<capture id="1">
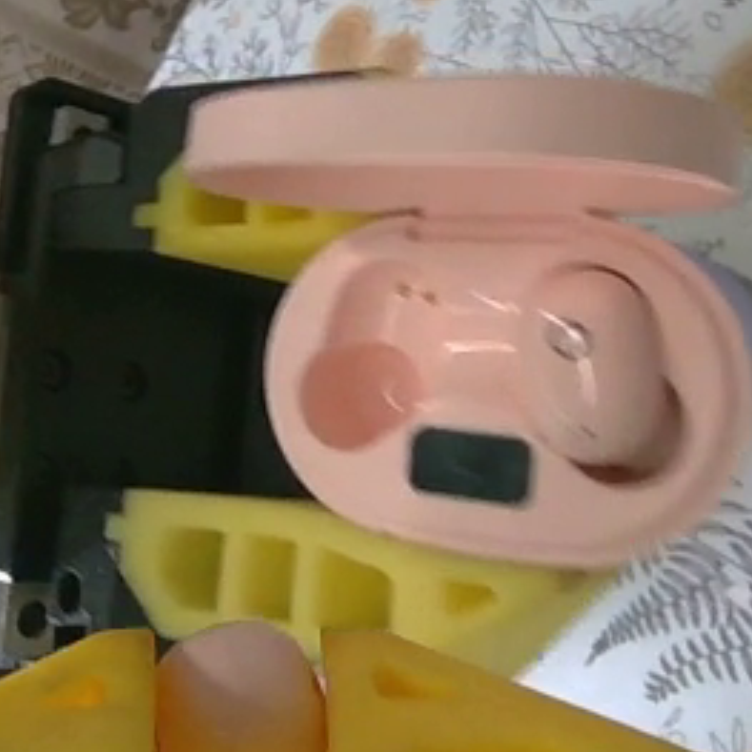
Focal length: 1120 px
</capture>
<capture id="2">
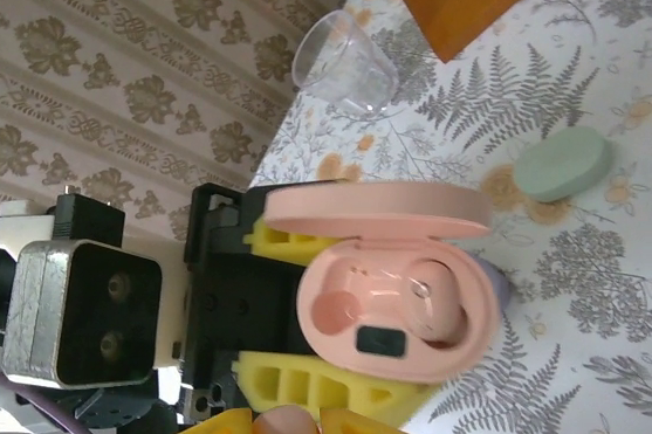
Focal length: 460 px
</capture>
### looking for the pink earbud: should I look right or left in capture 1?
right

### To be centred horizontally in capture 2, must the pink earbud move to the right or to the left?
left

